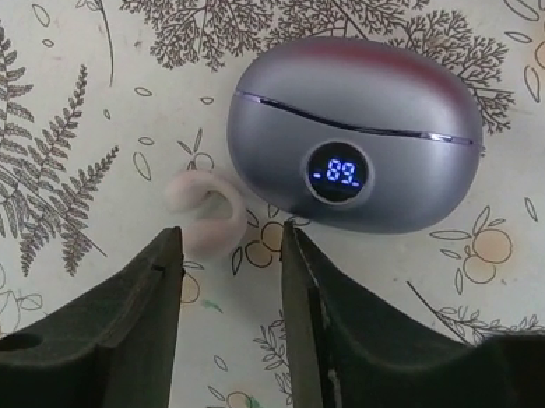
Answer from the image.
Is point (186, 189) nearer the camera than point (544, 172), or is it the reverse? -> Point (544, 172).
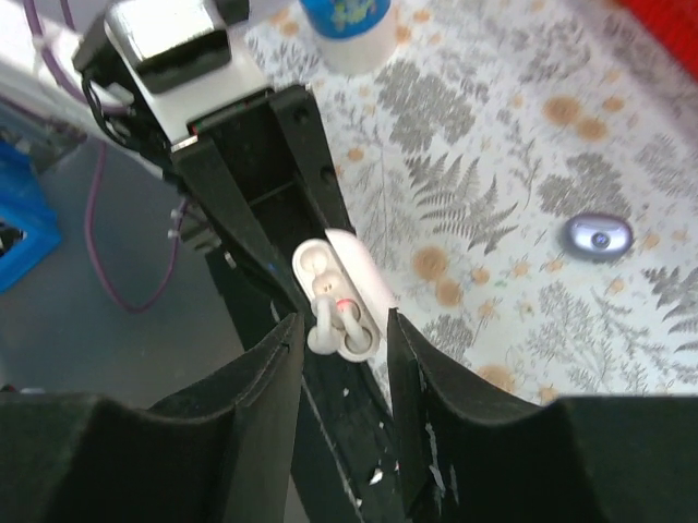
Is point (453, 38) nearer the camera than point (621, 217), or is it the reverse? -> Point (621, 217).
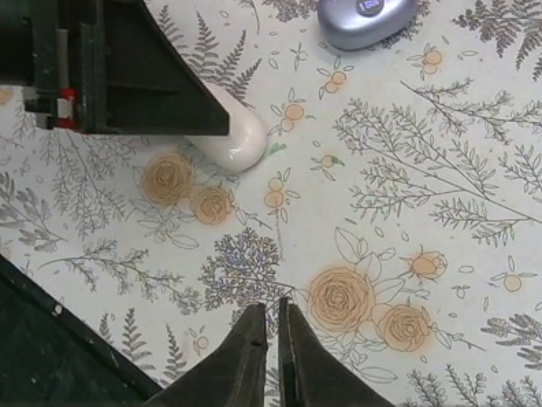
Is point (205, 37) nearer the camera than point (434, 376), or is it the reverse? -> Point (434, 376).
